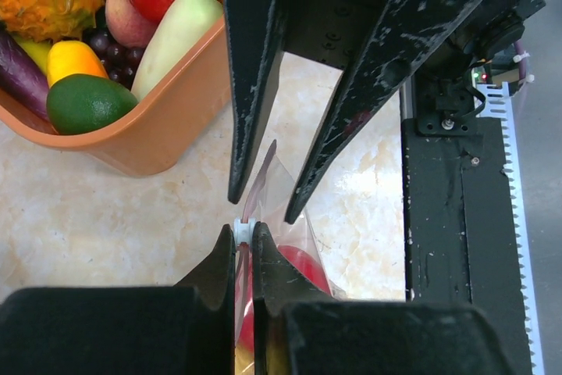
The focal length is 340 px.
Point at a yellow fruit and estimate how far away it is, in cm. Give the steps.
Location: (72, 58)
Endpoints: (47, 65), (97, 57)
Size in pixels = √((97 − 47)² + (65 − 57)²) = 51 px
Real size ≈ 4.7 cm
Distance from the camera = focal length × real size / size in pixels = 340 × 4.7 / 51 = 31.3 cm
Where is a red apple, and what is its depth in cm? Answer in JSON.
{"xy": [153, 16], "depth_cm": 31.5}
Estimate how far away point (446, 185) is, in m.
0.393
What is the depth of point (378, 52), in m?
0.102
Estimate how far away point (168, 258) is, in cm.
39.1
